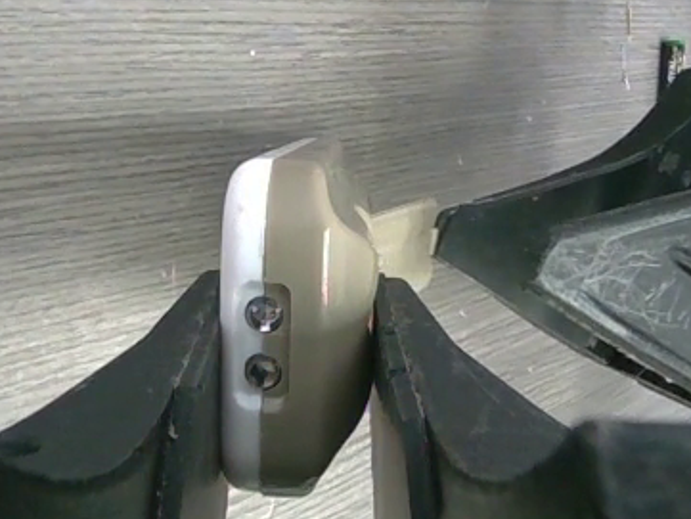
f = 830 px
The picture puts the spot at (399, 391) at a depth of 9.4 centimetres.
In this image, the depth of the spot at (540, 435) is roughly 8.0 centimetres.
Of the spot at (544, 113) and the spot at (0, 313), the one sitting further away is the spot at (544, 113).
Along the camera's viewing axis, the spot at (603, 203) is 23.8 centimetres out.
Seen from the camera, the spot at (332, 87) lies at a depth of 24.2 centimetres.
